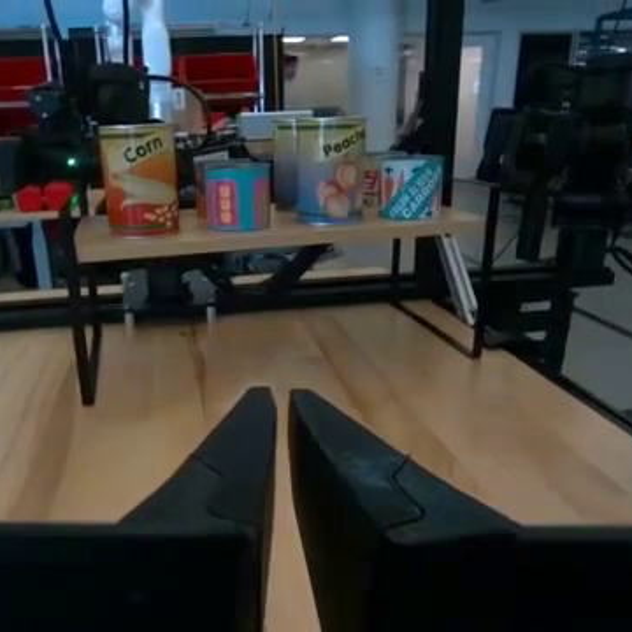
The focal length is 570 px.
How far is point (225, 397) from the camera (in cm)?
54.2
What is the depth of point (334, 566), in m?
0.08
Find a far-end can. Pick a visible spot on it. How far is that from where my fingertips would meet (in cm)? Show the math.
Where the fingertips would meet: pixel (291, 420), depth ~ 11.0 cm
Far-end can: pixel (237, 178), depth ~ 51.9 cm
Ahead = object depth - fingertip depth = 51.9 - 11.0 = 40.9 cm
Right of the fingertips ~ -1.1 cm
Down from the fingertips ~ -15.0 cm
Distance = sqrt(ahead**2 + right**2 + down**2) = sqrt(40.9**2 + (-1.1)**2 + (-15.0)**2) = 43.6 cm
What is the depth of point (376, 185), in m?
0.58
